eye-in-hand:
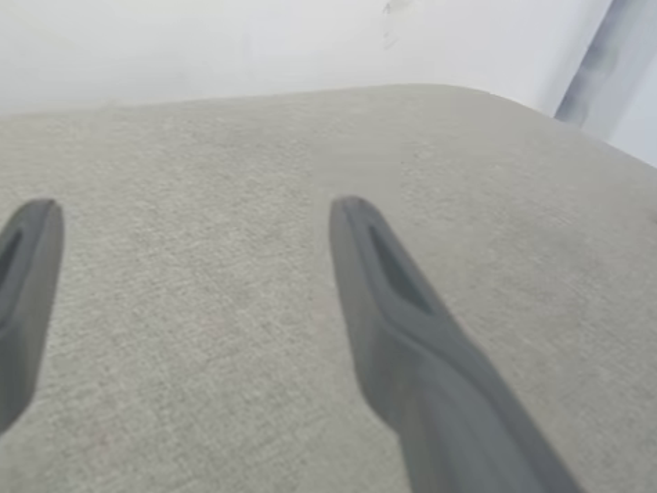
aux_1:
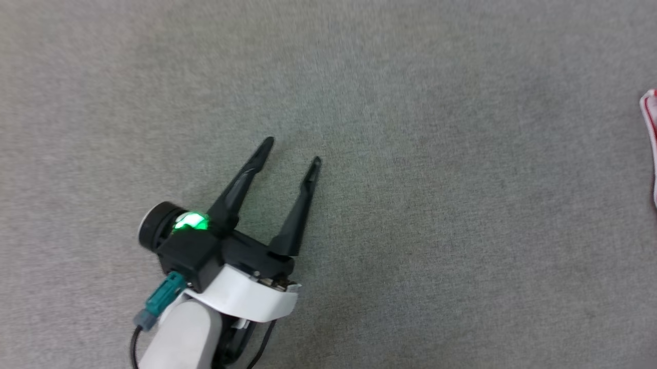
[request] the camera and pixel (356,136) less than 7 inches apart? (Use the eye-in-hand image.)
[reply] No.
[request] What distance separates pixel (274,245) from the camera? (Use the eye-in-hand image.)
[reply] 11.2 inches.
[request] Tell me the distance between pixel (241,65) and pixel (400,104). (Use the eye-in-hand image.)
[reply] 8.3 inches.
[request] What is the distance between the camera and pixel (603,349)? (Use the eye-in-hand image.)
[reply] 11.7 inches.
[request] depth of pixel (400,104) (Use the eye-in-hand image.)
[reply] 20.3 inches.
